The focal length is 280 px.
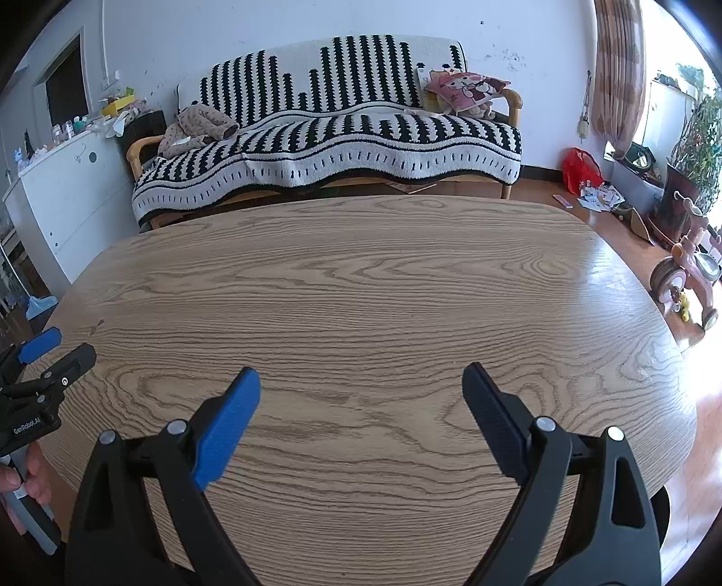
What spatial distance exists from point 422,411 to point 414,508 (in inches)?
3.15

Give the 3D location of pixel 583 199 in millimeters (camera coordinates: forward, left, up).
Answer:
(1457, -1622, 704)

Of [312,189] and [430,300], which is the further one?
[312,189]

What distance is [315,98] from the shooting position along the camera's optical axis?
1.104 metres

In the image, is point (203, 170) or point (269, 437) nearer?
point (269, 437)

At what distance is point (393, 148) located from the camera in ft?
2.745

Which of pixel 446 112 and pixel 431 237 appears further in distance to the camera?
pixel 446 112

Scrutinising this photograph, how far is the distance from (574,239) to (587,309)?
172mm

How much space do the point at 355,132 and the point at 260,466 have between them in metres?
0.947

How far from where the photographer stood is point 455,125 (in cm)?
82.1

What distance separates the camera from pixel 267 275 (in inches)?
13.30

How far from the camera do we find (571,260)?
1.063 feet

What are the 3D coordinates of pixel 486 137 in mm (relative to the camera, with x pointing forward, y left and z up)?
(815, -453, 576)

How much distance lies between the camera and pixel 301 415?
0.685 feet

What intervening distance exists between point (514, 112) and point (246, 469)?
1.275m

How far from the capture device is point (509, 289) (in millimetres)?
292

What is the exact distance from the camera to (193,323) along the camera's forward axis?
0.286m
